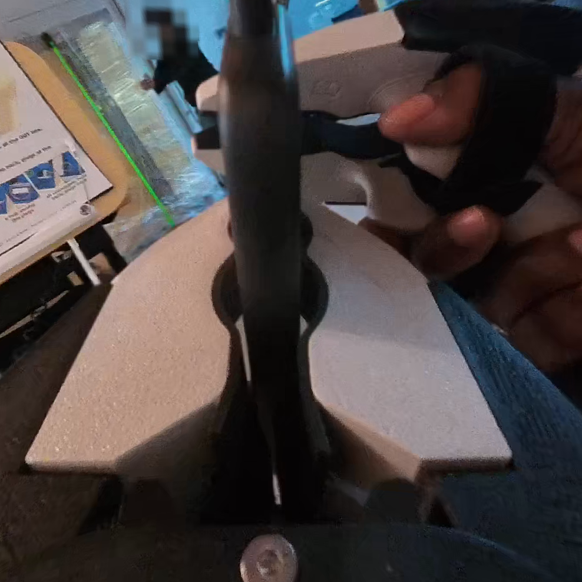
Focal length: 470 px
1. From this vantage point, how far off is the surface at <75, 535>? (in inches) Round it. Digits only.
2
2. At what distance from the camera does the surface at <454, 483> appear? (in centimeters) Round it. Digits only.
6
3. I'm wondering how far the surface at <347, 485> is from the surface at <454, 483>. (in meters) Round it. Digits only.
0.02
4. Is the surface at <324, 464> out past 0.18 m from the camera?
No.
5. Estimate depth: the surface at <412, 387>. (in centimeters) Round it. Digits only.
8
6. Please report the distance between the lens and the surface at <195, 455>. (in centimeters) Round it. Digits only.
7
